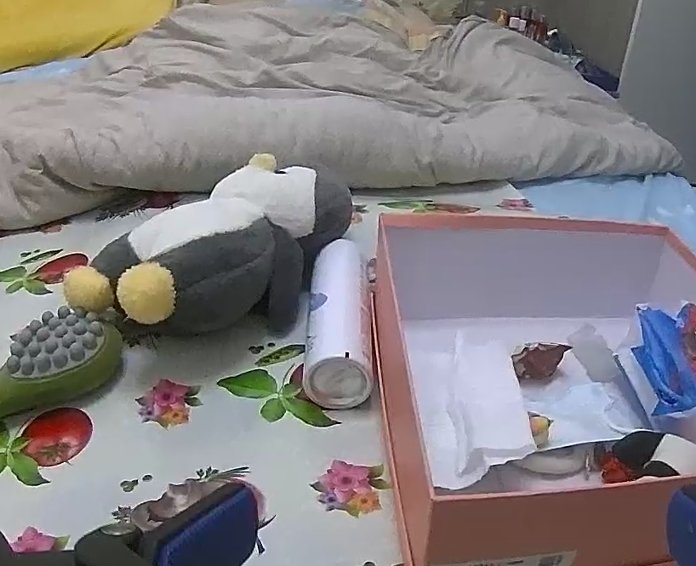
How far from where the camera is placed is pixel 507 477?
46.4 cm

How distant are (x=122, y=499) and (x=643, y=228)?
0.546m

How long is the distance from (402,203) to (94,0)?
4.520 feet

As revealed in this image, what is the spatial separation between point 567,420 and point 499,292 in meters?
0.178

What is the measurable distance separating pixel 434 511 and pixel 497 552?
0.188 feet

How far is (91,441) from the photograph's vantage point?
19.29 inches

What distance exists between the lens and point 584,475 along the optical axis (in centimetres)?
46.3

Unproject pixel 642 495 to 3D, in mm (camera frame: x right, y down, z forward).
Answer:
(162, 118, 315)

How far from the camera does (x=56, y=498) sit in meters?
0.438

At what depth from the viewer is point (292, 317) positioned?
2.042 feet

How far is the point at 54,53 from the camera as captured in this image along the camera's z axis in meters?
1.540

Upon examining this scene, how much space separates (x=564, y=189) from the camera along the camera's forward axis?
0.934m

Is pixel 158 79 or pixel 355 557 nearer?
pixel 355 557

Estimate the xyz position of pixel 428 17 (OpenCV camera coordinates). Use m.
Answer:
(0.225, -0.844, 1.891)

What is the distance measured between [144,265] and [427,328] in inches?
11.19

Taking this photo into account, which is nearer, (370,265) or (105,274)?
(105,274)

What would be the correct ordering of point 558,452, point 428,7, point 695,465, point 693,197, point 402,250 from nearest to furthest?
point 695,465 → point 558,452 → point 402,250 → point 693,197 → point 428,7

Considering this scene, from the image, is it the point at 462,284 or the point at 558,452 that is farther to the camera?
the point at 462,284

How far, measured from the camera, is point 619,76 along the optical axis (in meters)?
1.900

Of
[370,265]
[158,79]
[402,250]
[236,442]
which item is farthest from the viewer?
[158,79]

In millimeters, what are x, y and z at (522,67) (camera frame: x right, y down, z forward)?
(343, -452, 1235)

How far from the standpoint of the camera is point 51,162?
75.4 cm

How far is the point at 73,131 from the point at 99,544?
0.812m
